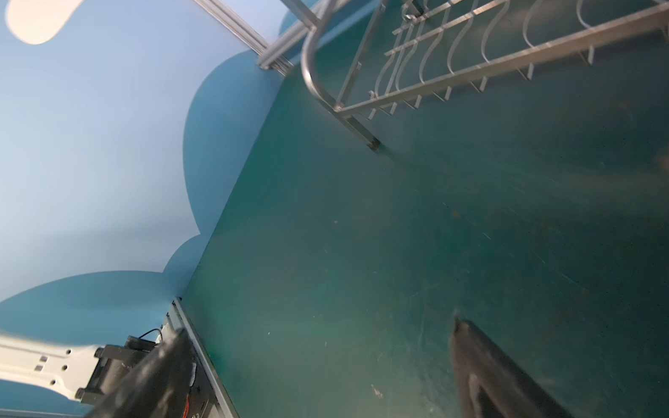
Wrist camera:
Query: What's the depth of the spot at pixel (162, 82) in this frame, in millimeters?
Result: 707
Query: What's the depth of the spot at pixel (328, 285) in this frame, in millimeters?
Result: 367
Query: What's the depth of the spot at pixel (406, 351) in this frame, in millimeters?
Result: 266
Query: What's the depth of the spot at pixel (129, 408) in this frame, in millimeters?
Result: 66
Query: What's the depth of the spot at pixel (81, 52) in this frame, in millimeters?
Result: 599
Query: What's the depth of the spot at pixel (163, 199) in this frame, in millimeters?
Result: 737
